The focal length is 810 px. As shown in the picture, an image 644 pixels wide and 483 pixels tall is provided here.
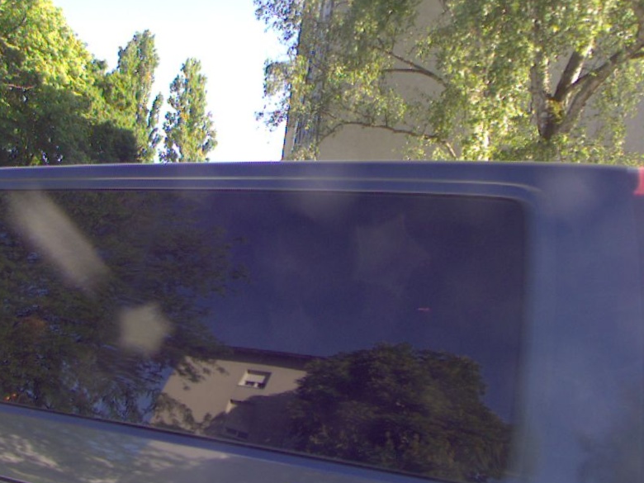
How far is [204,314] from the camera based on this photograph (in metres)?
1.89

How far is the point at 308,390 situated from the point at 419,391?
0.74ft

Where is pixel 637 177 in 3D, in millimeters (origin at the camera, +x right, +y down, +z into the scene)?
(602, -113, 1667)

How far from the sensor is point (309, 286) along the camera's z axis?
176 centimetres

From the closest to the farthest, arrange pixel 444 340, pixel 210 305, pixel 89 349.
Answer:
pixel 444 340
pixel 210 305
pixel 89 349

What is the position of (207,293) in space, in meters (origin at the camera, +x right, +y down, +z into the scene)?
(-0.27, 0.12, 1.91)

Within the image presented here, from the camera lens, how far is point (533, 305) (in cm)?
149

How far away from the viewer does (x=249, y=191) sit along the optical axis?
6.27ft

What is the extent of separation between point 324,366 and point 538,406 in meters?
0.50

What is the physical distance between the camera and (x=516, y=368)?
151 cm

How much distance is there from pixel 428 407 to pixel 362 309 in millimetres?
288

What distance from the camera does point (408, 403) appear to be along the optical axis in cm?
155

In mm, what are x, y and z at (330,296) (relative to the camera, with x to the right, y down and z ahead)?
(16, 118, 1782)

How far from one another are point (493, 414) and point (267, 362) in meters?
0.56

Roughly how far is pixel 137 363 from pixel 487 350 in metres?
0.78

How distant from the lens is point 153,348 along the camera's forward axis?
1.82 m

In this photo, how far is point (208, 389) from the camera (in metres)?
1.79

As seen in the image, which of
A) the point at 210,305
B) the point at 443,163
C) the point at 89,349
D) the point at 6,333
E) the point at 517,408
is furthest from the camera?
the point at 6,333

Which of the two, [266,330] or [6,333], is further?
[6,333]

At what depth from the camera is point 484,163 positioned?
1672mm

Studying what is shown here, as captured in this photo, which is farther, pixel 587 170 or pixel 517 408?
pixel 587 170

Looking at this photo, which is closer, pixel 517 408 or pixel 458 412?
pixel 517 408

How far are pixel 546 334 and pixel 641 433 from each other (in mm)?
230
